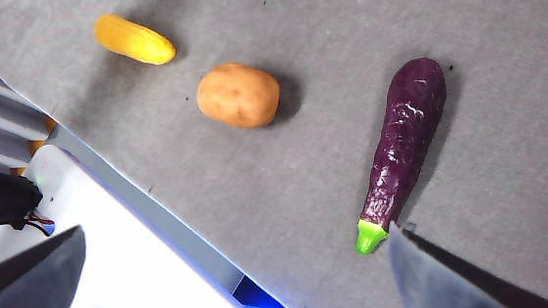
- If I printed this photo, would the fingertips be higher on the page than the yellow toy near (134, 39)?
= no
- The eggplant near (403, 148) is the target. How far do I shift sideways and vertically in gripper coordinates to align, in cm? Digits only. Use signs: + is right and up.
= 12.8, -5.2
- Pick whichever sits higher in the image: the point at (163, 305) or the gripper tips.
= the gripper tips
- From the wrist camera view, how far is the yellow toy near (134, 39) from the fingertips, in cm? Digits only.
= 44.5
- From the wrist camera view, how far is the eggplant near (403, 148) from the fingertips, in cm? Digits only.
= 25.2
